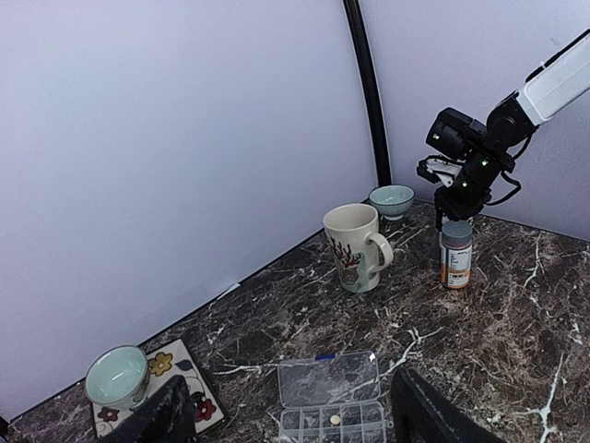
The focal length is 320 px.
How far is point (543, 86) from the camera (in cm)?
28.1
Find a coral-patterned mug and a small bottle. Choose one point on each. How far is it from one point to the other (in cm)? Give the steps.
Coral-patterned mug: at (357, 235), depth ≈ 48.1 cm
Small bottle: at (455, 233), depth ≈ 44.3 cm
Difference in the image plane ≈ 15.3 cm
Depth difference = 48.1 - 44.3 = 3.8 cm
Straight-line distance = √(difference in the image plane² + depth difference²) = √(15.3² + 3.8²) = 15.8 cm
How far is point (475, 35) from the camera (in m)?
0.53
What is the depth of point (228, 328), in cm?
54.6
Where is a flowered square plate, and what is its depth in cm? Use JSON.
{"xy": [171, 360], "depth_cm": 48.4}
